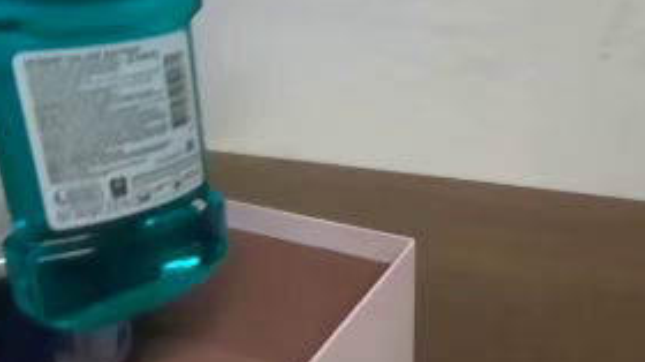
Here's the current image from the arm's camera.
> Straight-line distance, the surface at (600, 19) to the surface at (67, 61), in mm? No need to be exact.
425
> Straight-line distance, the surface at (178, 356) to the surface at (65, 303), in mm? No need to be exact.
167
> Straight-line distance, the surface at (507, 250) to the surface at (544, 116), in mm? No need to be exact.
134
> Estimate the distance from the camera to the surface at (176, 234). Give it in mm. No need to be exact.
273
> distance camera the surface at (178, 356)
Give it in mm. No need to be exact.
417
